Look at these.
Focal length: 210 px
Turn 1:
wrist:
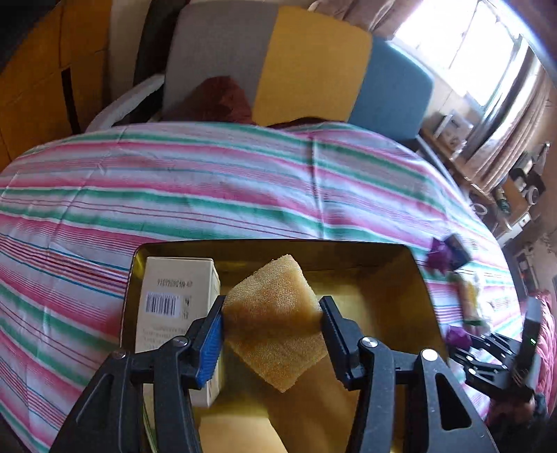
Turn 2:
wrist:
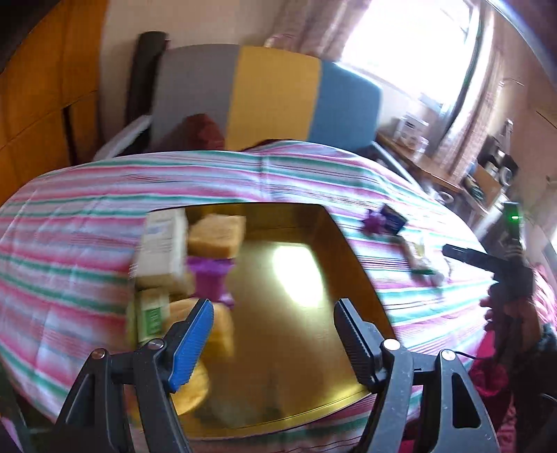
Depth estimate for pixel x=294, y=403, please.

18 cm

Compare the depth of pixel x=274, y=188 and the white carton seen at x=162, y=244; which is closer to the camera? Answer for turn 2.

the white carton seen at x=162, y=244

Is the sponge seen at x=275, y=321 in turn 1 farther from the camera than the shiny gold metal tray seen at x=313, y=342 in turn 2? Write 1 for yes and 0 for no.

0

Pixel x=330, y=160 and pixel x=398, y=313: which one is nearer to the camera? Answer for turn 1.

pixel x=398, y=313

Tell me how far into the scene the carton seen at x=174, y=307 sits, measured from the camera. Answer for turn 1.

12 cm

